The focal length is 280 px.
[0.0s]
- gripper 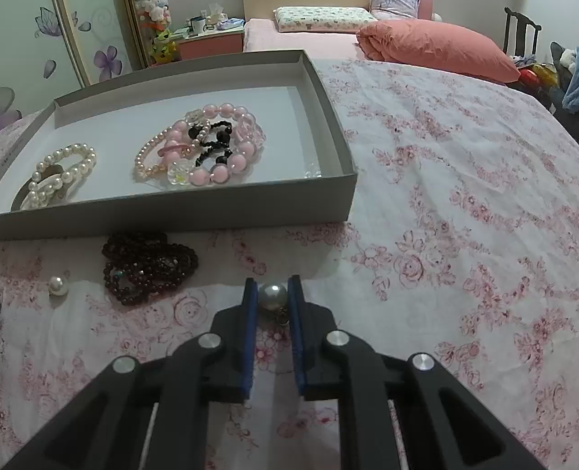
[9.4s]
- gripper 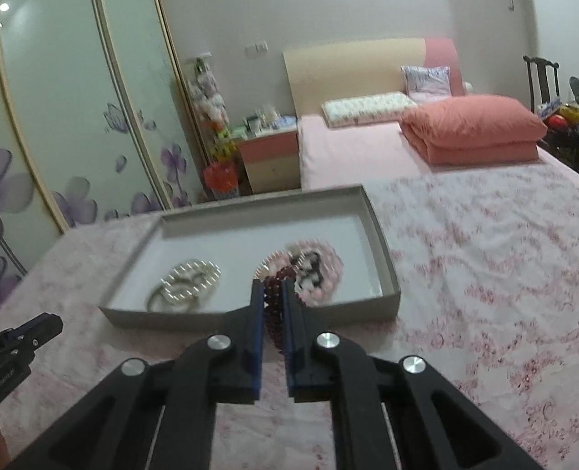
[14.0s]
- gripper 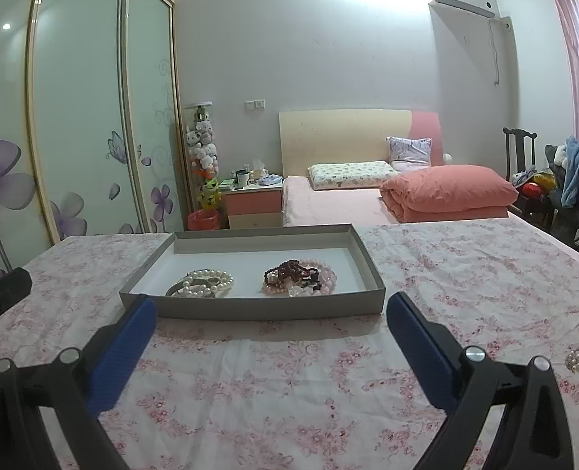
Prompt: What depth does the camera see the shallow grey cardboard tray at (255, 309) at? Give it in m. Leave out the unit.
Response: 0.301

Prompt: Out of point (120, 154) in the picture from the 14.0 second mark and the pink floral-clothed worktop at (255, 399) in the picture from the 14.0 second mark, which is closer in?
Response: pink floral-clothed worktop at (255, 399) in the picture from the 14.0 second mark

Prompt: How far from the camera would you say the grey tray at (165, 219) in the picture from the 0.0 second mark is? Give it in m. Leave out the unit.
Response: 0.136

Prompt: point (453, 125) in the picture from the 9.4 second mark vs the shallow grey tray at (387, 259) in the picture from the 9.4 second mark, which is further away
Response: point (453, 125) in the picture from the 9.4 second mark

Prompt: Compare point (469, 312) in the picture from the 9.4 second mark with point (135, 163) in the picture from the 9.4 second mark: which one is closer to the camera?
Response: point (469, 312) in the picture from the 9.4 second mark

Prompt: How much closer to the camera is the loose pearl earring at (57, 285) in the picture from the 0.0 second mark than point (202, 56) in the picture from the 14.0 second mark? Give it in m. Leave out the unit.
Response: 1.879

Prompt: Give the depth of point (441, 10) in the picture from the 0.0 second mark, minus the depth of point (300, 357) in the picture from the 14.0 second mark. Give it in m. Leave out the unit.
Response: 1.243

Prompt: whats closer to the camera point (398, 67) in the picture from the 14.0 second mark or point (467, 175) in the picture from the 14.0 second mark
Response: point (467, 175) in the picture from the 14.0 second mark

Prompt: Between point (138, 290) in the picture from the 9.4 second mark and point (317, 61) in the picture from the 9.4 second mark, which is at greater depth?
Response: point (317, 61) in the picture from the 9.4 second mark

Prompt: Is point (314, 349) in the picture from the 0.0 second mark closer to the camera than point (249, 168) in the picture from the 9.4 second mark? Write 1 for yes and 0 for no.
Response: 1

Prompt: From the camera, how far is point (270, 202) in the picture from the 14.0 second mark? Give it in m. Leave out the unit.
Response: 2.134

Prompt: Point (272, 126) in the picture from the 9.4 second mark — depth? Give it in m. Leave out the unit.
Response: 2.011

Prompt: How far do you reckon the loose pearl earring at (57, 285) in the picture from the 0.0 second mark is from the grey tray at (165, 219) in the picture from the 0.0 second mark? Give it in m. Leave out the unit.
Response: 0.081

